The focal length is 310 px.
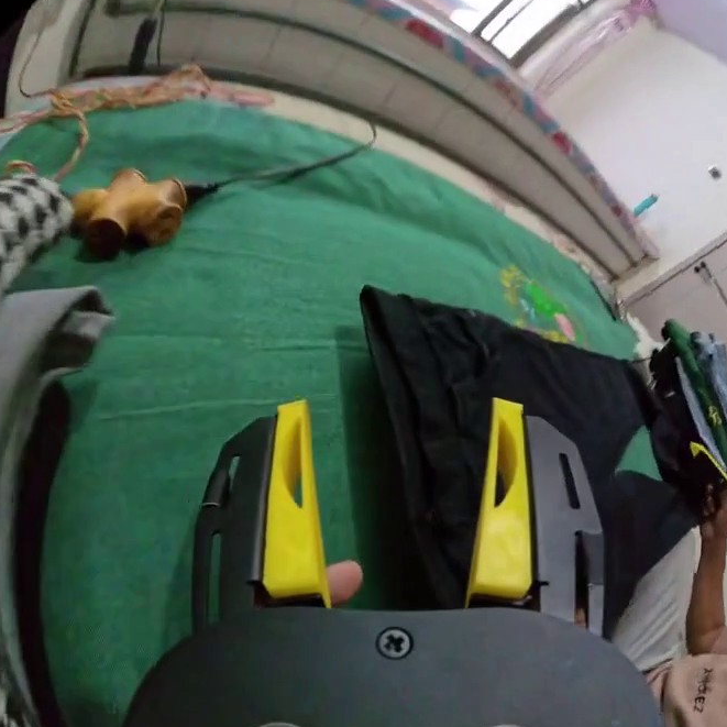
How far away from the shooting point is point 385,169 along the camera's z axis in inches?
17.72

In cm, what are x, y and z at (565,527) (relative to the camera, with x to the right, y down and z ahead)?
(5.2, 4.1, 6.1)

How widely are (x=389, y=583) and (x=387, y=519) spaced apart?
43 millimetres

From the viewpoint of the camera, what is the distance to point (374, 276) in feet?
1.026

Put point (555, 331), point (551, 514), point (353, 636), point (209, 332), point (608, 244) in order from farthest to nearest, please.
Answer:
1. point (608, 244)
2. point (555, 331)
3. point (209, 332)
4. point (551, 514)
5. point (353, 636)

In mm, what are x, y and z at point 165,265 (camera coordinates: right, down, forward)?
(-159, -81, 220)

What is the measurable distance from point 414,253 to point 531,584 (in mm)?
374

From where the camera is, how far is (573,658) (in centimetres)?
3.0

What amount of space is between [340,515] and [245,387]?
10.2cm

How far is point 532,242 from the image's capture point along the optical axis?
63.7 cm

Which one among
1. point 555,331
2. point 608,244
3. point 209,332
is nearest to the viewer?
point 209,332

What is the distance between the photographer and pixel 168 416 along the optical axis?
0.167m

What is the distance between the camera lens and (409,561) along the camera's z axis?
0.175m

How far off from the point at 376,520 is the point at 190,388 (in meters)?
0.146

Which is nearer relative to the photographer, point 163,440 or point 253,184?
point 163,440

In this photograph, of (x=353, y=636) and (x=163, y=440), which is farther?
(x=163, y=440)

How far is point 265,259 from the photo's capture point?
0.265m

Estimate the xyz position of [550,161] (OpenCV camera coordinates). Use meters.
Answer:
(0.857, -1.028, 1.169)

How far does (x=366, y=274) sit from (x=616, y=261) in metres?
2.632

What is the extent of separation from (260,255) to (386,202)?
0.235 metres

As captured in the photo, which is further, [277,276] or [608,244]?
[608,244]

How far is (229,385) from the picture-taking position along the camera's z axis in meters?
0.193

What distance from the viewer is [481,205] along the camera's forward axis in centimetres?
57.3
